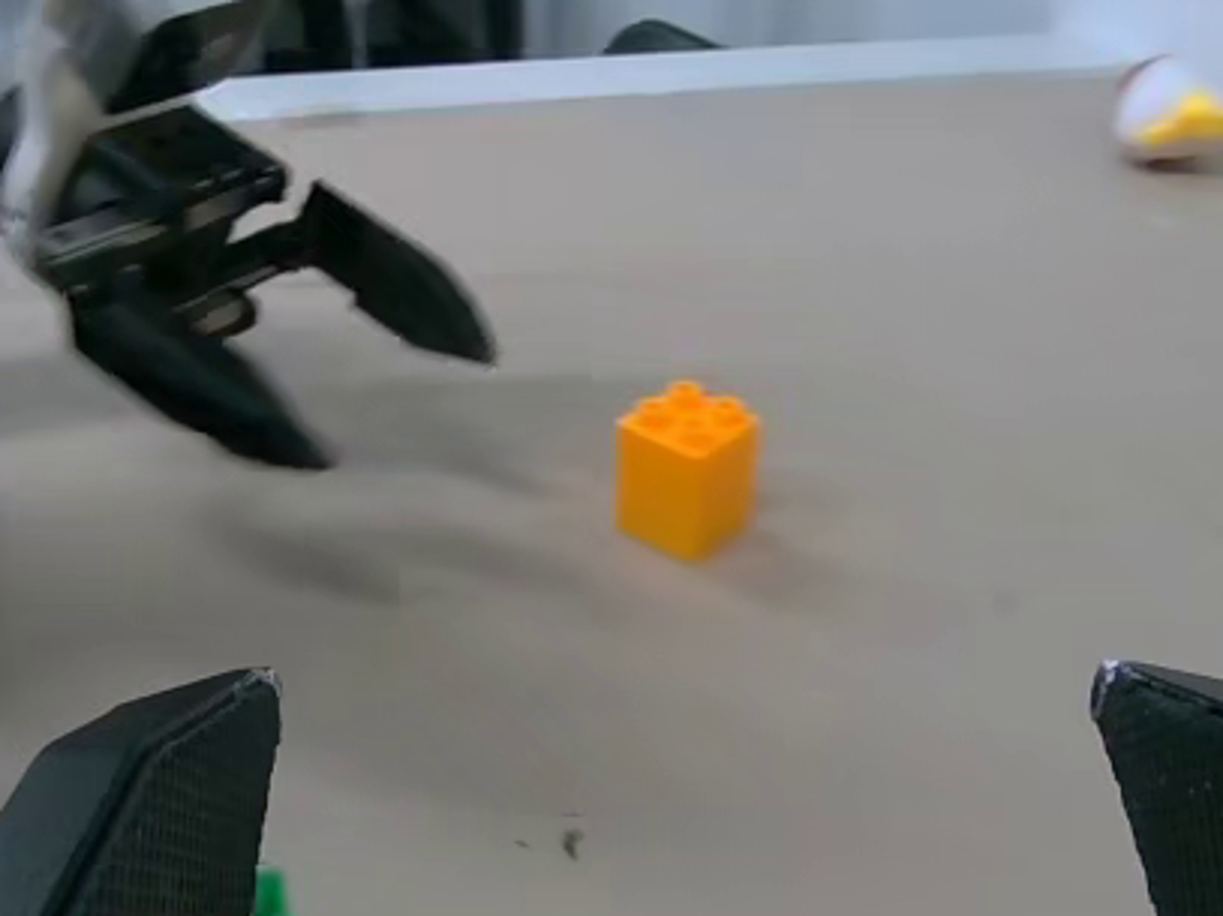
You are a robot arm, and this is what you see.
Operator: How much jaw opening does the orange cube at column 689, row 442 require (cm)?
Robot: Around 4.0 centimeters.
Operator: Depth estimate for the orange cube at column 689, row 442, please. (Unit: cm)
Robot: Around 32.9 centimeters.
